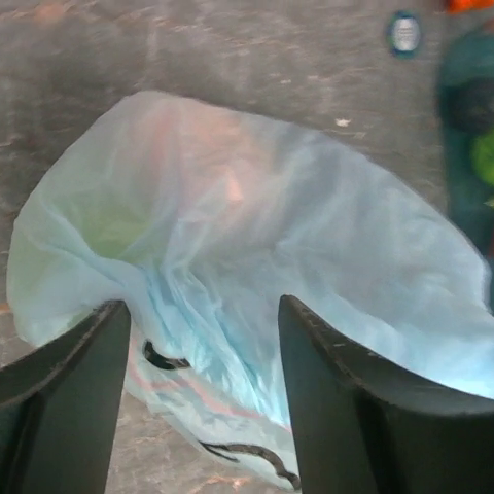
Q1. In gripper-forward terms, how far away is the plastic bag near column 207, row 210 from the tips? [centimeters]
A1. About 7.2 centimeters

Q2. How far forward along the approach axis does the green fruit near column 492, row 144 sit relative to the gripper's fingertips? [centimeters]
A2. About 25.5 centimeters

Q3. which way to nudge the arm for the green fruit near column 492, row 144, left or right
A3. Right

